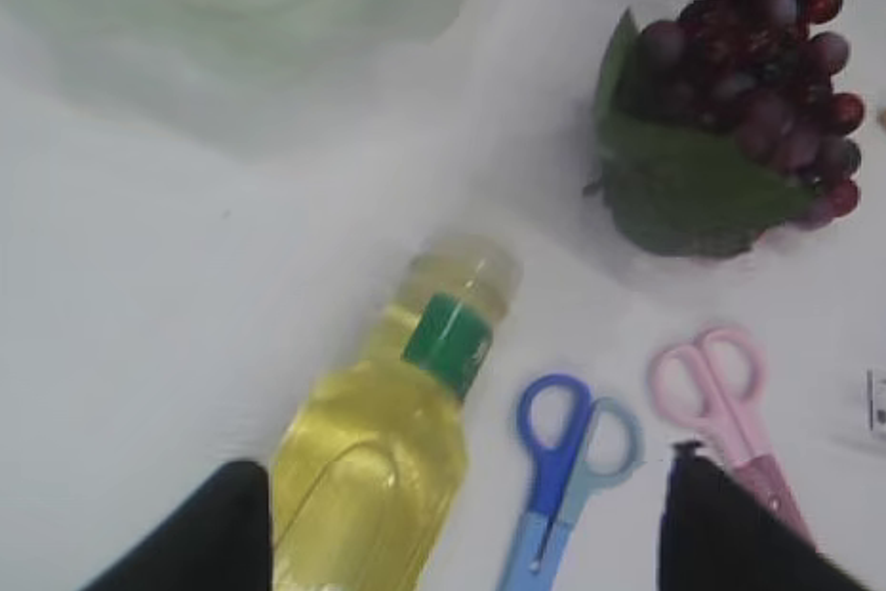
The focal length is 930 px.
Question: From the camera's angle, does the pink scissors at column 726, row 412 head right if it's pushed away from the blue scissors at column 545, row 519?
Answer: yes

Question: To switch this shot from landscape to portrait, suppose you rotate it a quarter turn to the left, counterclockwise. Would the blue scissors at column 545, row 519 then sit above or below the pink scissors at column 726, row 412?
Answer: below

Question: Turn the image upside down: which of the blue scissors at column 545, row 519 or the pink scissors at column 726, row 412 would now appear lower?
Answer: the pink scissors

